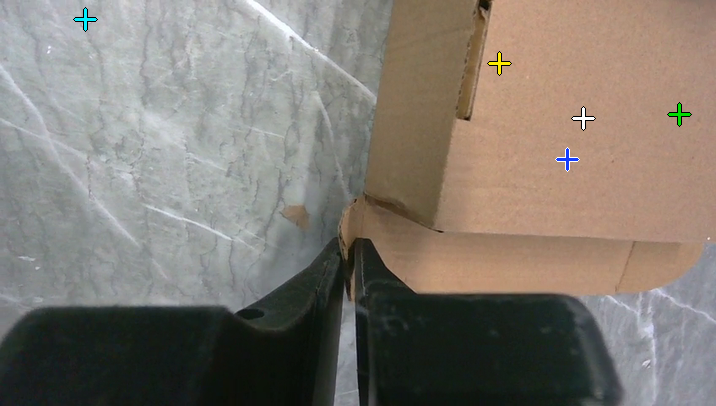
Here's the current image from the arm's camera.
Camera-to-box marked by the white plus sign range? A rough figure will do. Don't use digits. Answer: eleven centimetres
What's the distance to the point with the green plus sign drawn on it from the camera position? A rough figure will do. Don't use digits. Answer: thirteen centimetres
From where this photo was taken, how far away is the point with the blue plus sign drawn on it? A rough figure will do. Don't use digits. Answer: eleven centimetres
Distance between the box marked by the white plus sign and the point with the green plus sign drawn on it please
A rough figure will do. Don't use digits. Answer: five centimetres
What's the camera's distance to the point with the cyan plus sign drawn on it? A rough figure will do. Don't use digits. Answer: eleven centimetres
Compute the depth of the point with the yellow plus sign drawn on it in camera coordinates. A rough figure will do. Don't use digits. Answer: ten centimetres
